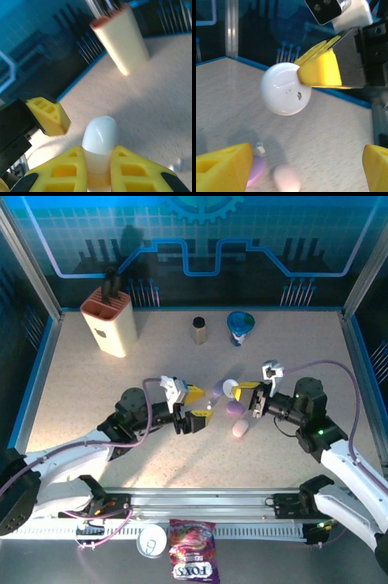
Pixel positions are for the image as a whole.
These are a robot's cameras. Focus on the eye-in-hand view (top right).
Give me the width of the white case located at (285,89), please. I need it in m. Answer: 0.036
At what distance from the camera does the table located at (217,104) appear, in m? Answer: 0.453
